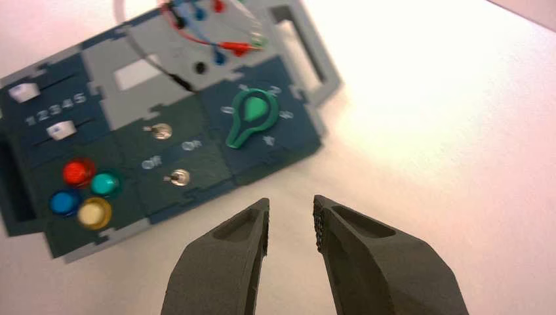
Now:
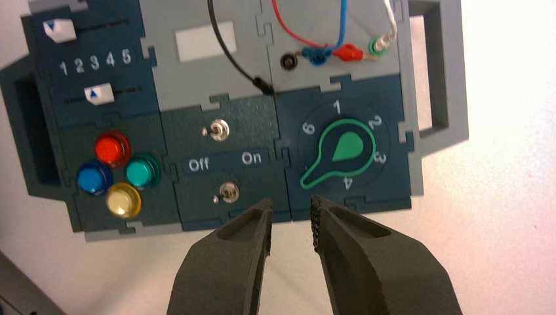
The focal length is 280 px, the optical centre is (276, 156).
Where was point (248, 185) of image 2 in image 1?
[194, 166]
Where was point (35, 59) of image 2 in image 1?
[7, 121]
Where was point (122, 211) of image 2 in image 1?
[94, 222]
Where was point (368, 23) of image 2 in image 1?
[247, 29]
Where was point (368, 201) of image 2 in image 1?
[287, 149]
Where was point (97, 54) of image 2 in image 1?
[58, 102]
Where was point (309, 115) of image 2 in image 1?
[226, 100]
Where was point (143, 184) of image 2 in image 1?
[109, 192]
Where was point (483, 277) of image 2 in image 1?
[424, 205]
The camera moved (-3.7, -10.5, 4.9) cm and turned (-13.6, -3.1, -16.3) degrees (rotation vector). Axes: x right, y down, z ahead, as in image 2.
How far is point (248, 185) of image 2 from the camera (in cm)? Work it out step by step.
Match in image 1: (194, 166)
Lens distortion: small
With the camera's turn undone = (194, 166) rotated by (13.6, 3.1, 16.3) degrees = (218, 78)
Parallax in y = 78 − 185 = -107 px
Pixels from centre = 78 − 156 = -78 px
Depth = (focal length × move down − pixels from centre × move ahead) ÷ parallax = (280 × (-10.5) − (-78) × 4.9) ÷ (-107) = (-2940 − (-382.2)) ÷ (-107) = -2557.8 ÷ (-107) = 23.9 cm
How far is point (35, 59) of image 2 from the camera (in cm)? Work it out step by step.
Match in image 1: (7, 121)
Lens distortion: small
With the camera's turn undone = (7, 121) rotated by (13.6, 3.1, 16.3) degrees = (42, -23)
Parallax in y = -23 − 59 = -82 px
Pixels from centre = -23 − 156 = -179 px
Depth = (focal length × move down − pixels from centre × move ahead) ÷ parallax = (280 × (-10.5) − (-179) × 4.9) ÷ (-82) = (-2940 − (-877.1)) ÷ (-82) = -2062.9 ÷ (-82) = 25.2 cm
